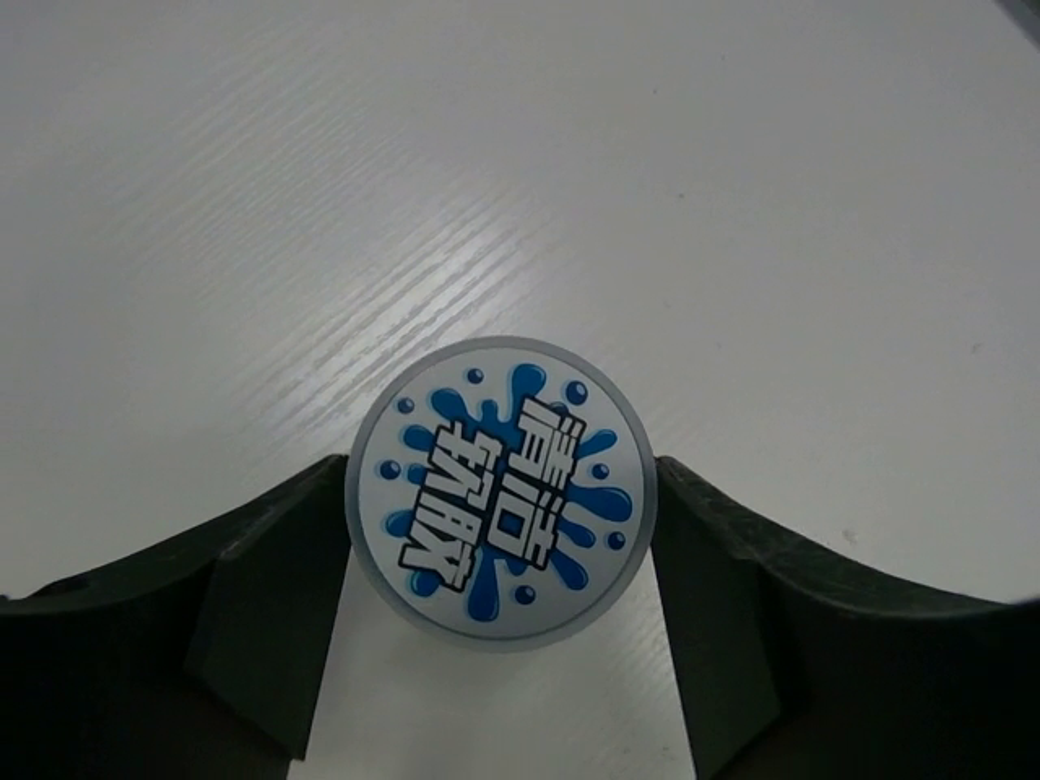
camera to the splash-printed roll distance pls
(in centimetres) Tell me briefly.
11.6 cm, roughly.
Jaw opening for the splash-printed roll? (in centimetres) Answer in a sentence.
It measures about 5.7 cm.
